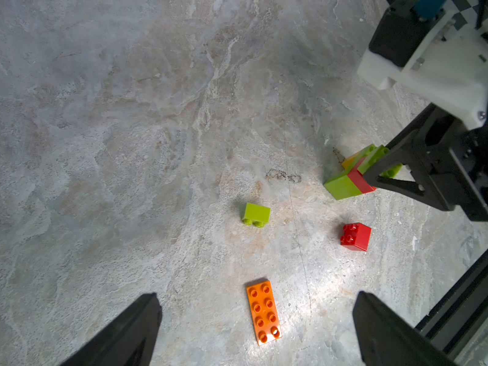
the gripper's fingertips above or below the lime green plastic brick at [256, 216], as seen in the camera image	Below.
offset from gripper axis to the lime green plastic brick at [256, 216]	Right 1mm and down 61mm.
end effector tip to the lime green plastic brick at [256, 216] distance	164mm.
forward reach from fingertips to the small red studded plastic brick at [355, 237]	156mm.
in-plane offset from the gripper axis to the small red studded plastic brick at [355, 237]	Right 136mm and down 95mm.
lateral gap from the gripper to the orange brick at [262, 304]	Right 9mm.
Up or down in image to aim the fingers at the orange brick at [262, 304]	Down.
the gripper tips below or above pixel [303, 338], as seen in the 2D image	Above.
